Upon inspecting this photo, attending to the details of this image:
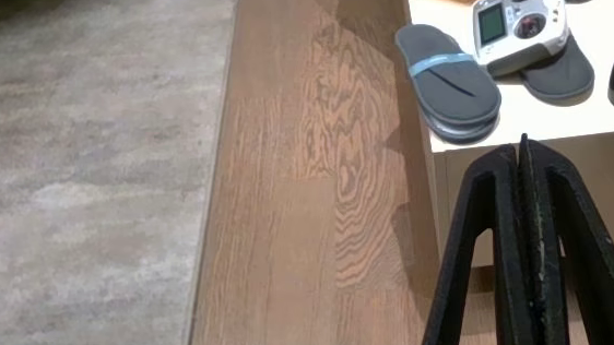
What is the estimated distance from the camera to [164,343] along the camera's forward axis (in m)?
1.324

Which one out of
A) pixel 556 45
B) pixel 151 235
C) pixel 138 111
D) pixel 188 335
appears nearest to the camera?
pixel 556 45

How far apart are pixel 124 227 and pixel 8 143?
0.426 meters

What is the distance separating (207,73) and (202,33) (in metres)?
0.178

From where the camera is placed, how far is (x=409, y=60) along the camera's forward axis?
1.088 meters

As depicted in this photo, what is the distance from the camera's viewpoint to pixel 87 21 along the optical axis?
2.097 metres

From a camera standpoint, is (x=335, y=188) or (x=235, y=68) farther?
(x=235, y=68)

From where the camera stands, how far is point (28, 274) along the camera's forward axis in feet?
4.898

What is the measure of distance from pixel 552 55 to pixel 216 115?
0.908m

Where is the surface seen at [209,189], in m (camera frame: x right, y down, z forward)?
(-0.203, 0.035, 1.573)

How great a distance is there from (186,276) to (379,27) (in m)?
0.857

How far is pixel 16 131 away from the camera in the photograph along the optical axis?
180.7 centimetres

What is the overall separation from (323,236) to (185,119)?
1.671ft

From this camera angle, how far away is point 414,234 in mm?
1395

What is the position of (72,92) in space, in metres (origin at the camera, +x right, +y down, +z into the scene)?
(-0.559, -0.196, 1.877)

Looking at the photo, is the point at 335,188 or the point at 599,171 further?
the point at 335,188

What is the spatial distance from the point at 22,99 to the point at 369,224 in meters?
0.960

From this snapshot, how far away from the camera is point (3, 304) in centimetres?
145.2

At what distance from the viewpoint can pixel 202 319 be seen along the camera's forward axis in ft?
4.424

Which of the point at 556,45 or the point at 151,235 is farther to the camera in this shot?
the point at 151,235

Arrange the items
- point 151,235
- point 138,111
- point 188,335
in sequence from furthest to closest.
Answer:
point 138,111 > point 151,235 > point 188,335

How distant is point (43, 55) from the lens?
2.008 meters

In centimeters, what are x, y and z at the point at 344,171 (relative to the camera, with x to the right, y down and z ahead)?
(8.1, -0.3, 154.3)
